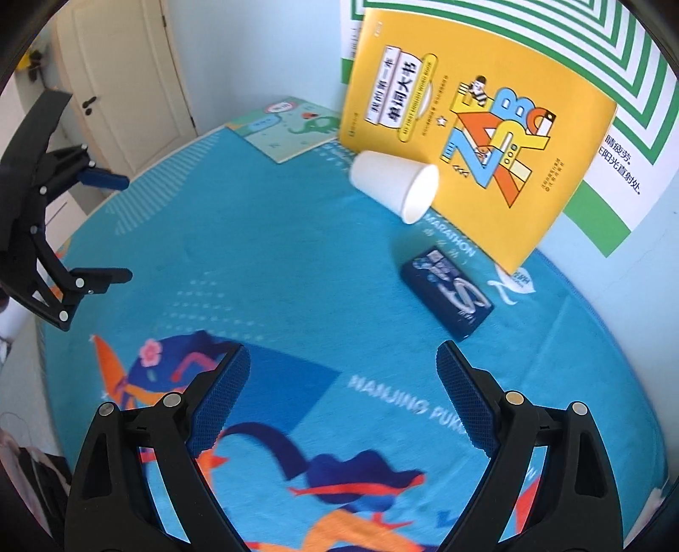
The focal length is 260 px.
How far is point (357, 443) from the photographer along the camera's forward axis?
17.9 cm

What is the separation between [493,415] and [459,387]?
0.94 inches

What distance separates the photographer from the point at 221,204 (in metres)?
0.319

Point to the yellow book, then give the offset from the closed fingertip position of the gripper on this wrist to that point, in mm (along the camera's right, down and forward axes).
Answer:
[475,140], offset (141, -183, 96)

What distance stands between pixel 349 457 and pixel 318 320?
0.126 m

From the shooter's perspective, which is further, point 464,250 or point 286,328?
point 464,250

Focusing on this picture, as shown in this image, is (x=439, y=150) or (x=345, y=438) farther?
(x=439, y=150)

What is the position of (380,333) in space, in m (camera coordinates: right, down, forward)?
(0.033, 0.050, 0.229)

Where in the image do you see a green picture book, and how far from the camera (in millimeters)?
[292,128], 419 millimeters

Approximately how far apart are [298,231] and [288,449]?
0.224 meters

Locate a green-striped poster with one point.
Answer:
[638,119]

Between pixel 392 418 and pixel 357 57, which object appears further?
pixel 357 57

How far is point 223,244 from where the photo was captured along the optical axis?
28.3 centimetres

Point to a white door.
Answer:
(127,72)

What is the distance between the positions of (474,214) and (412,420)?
22.5 cm

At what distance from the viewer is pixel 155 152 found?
4.840 feet

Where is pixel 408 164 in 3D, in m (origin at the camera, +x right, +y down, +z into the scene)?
(0.069, -0.121, 0.255)

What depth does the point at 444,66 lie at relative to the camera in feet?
0.670

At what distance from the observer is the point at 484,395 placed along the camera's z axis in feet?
0.230

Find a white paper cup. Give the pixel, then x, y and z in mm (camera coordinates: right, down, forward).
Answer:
[395, 187], at (55, -94, 257)

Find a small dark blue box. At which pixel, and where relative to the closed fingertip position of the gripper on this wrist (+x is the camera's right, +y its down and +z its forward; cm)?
(448, 291), offset (9.6, -2.3, 9.7)

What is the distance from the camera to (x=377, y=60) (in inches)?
10.13

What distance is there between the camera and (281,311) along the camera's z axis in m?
0.240
